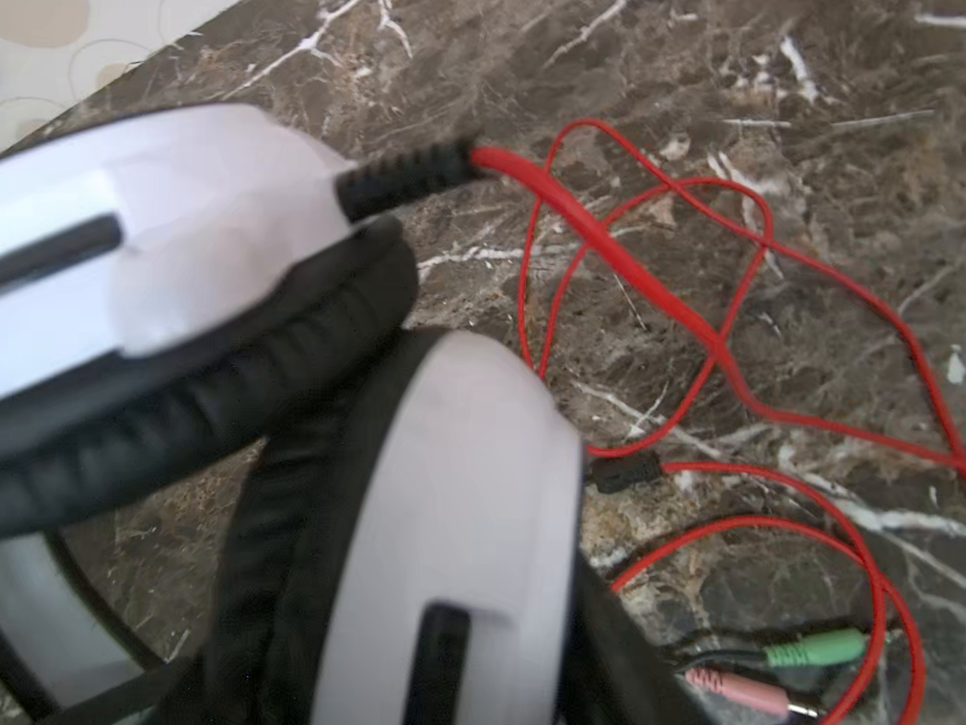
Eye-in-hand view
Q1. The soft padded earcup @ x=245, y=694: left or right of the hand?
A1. left

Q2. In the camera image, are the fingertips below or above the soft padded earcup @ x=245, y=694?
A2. above

